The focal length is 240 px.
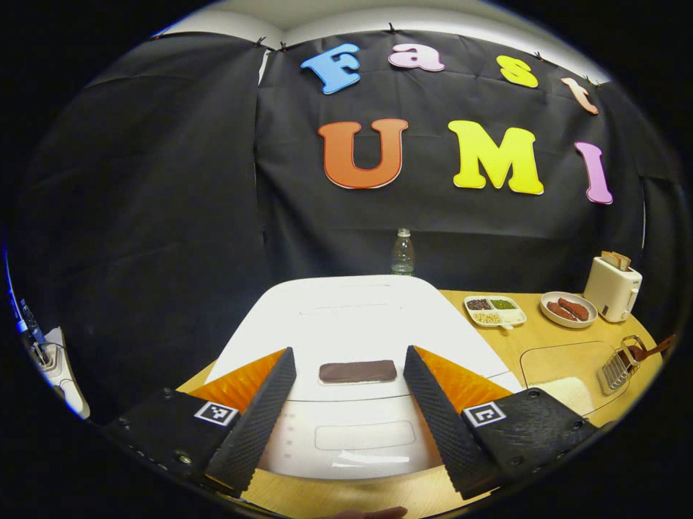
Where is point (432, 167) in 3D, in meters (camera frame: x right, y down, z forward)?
(0.283, -0.352, 0.675)

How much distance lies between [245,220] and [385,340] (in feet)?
2.459

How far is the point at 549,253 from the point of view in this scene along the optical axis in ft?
1.990

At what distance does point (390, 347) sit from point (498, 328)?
1.376ft

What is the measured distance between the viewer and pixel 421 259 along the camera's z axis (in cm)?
76.0

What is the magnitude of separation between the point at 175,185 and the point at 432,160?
837 mm

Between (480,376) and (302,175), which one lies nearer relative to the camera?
(480,376)

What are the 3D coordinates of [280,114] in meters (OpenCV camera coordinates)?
(-0.267, -0.639, 0.704)

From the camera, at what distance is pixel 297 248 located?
34.72 inches

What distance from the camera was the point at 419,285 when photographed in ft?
0.903

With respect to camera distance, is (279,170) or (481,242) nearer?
(481,242)

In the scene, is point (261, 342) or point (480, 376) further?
point (261, 342)

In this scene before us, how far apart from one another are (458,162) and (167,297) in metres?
1.070

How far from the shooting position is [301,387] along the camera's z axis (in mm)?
132

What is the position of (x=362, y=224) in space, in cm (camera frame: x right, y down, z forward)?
(5.3, -13.7, 78.2)

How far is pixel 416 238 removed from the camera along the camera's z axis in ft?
2.448

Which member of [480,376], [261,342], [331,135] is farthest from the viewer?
[331,135]

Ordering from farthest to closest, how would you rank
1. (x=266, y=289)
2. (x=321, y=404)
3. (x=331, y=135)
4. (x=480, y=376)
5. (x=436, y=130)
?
(x=266, y=289), (x=331, y=135), (x=436, y=130), (x=321, y=404), (x=480, y=376)

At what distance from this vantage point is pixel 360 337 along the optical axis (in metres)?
0.192

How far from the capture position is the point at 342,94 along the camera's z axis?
662 mm

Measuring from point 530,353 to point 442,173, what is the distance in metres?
0.655

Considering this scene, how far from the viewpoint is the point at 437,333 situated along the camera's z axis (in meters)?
0.186

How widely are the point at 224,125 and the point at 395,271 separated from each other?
811mm
